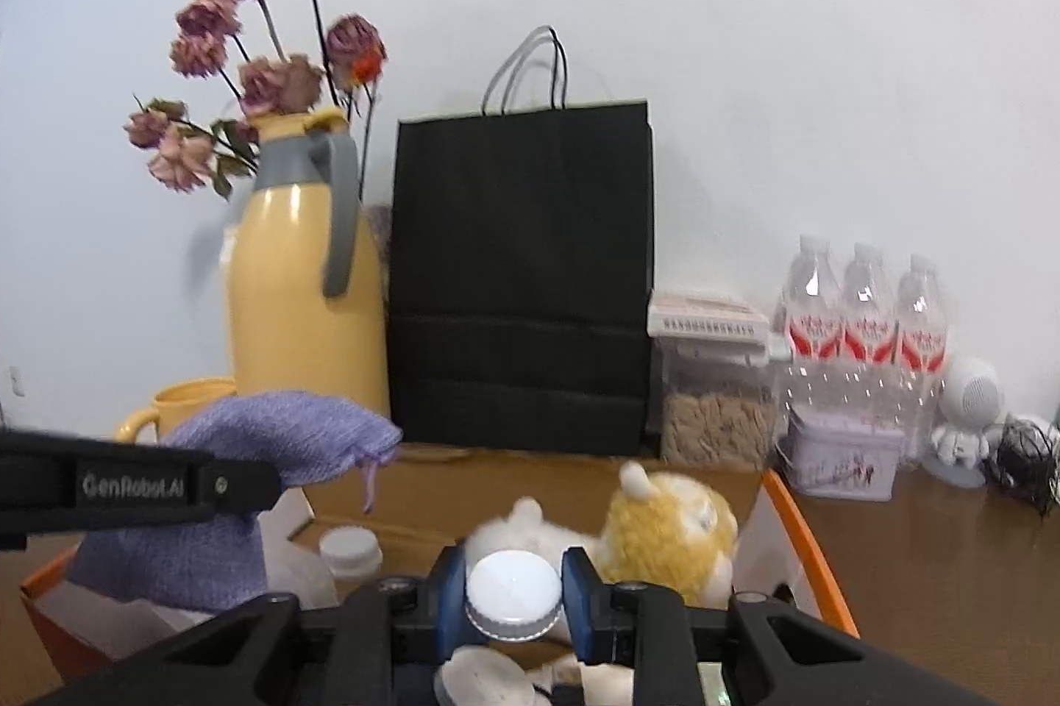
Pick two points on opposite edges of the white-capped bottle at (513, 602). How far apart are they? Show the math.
Actual size: about 2.2 cm
Opposite edges: (513, 549), (513, 643)
Apparent size = 643 - 549 = 94 px
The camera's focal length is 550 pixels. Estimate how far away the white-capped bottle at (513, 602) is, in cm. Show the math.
Depth = focal length * actual size / apparent size = 550 * 2.2 / 94 = 12.9 cm
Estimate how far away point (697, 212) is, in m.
0.515
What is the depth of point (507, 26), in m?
0.498
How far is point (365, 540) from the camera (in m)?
0.329
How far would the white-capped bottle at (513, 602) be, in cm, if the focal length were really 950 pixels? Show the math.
Depth = focal length * actual size / apparent size = 950 * 2.2 / 94 = 22.2 cm
